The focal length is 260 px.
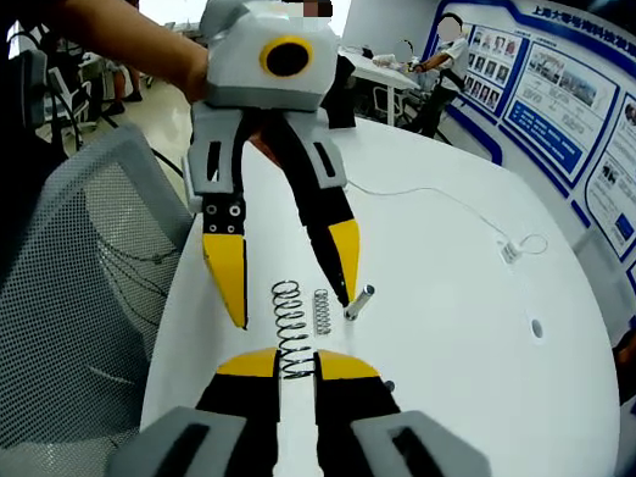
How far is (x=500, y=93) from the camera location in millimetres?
1994

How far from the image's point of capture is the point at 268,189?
408 millimetres

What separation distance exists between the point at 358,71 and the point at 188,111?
5.924 feet

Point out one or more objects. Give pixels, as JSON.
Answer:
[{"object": "mesh chair", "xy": [76, 294]}, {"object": "pin", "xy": [357, 301]}]

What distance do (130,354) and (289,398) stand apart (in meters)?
0.194

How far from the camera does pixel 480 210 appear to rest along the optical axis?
0.541 meters

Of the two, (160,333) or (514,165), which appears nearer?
(160,333)

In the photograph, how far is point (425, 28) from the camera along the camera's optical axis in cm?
308.1

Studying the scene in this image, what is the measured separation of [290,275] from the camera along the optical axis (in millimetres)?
308

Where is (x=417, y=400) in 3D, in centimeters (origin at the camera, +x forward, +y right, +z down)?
(23.0, 11.3, 18.0)

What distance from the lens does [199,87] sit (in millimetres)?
156

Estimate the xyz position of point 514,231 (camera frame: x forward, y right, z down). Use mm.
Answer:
(532, 520, -14)

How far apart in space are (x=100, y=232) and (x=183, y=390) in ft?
0.602

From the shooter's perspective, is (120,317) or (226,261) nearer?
(226,261)

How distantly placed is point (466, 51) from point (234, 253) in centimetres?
278.8

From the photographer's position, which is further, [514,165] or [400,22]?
[400,22]

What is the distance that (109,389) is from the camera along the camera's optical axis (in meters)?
0.169

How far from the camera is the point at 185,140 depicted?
1.867 metres
